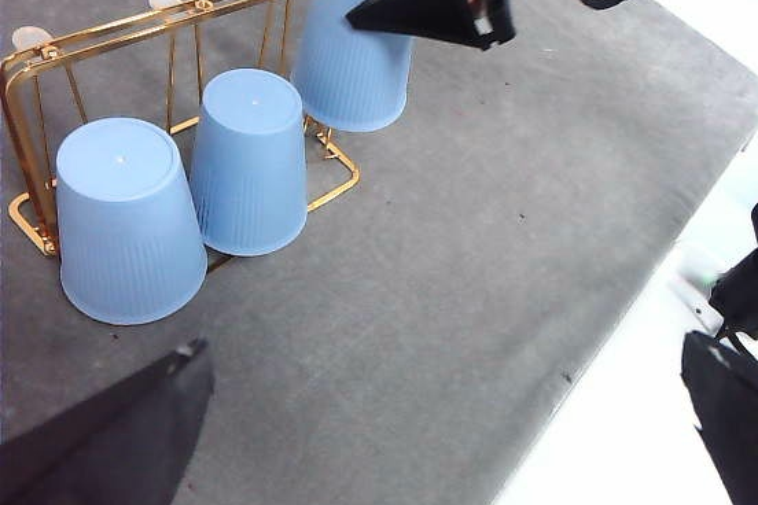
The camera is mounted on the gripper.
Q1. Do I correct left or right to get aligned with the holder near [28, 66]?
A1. Left

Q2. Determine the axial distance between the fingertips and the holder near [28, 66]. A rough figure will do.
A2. 21 cm

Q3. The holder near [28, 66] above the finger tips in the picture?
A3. Yes

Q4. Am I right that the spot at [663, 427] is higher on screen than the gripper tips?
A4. No

